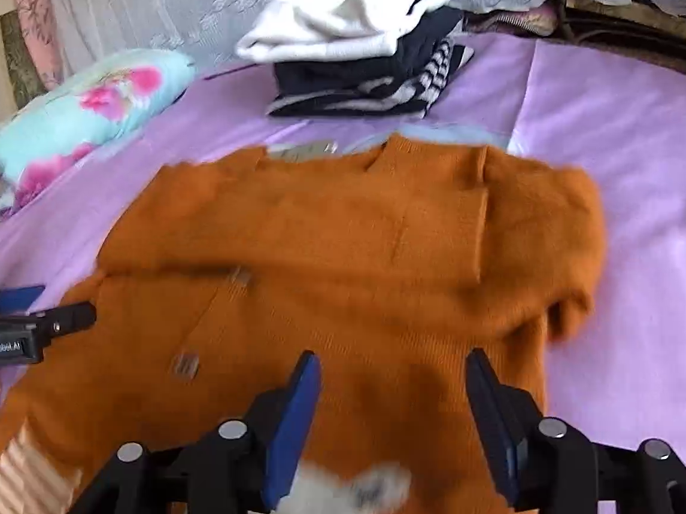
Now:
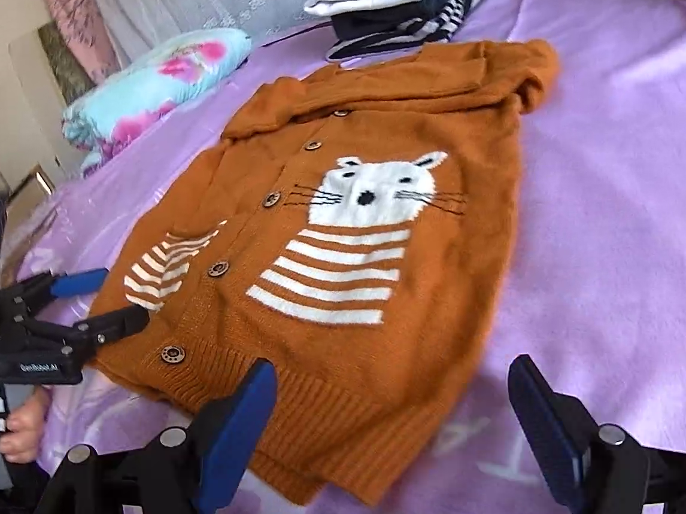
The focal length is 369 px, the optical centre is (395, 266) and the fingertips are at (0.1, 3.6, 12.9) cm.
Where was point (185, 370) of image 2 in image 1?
out of view
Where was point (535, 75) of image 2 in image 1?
[579, 282]
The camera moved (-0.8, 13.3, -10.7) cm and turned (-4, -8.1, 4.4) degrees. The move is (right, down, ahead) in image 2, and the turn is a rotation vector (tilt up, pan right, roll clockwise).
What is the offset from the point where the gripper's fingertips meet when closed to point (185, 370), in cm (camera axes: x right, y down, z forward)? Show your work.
Same point in image 1: out of view, so can't triangulate
Depth by eye ≈ 14.5 cm
Right of the camera ≈ -9.7 cm
Down from the camera ≈ 4.8 cm
From the fingertips = (right, down, depth) - fingertips = (-9.7, 4.8, 14.5) - (0.1, 3.6, 12.9) = (-9.8, 1.2, 1.6) cm
Would closing now pinch that exact spot? no
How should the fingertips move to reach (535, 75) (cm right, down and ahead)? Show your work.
Same point in image 1: (579, 282)
Lens distortion: too large to triangulate
Depth by eye ≈ 23.1 cm
Right of the camera ≈ 10.3 cm
Down from the camera ≈ -14.0 cm
From the fingertips = (right, down, depth) - fingertips = (10.3, -14.0, 23.1) - (0.1, 3.6, 12.9) = (10.2, -17.6, 10.2) cm
Would closing now pinch that exact spot? no
